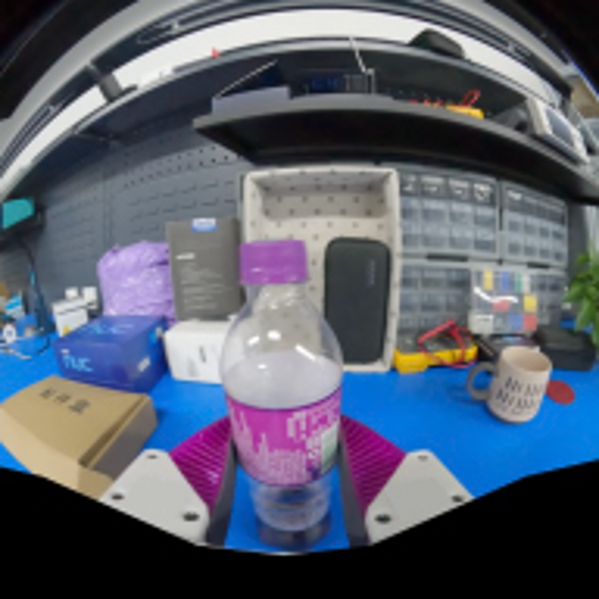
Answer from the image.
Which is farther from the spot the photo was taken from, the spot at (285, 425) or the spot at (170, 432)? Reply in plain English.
Looks like the spot at (170, 432).
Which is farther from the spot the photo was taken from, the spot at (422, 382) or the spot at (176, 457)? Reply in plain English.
Looks like the spot at (422, 382).
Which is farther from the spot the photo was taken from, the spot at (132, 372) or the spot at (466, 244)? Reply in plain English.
Looks like the spot at (466, 244).
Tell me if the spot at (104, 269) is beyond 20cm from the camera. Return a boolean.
True
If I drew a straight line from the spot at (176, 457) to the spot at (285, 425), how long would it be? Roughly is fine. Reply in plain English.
They're about 5cm apart.
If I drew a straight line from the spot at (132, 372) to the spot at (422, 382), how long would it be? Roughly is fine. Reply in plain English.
Approximately 48cm.
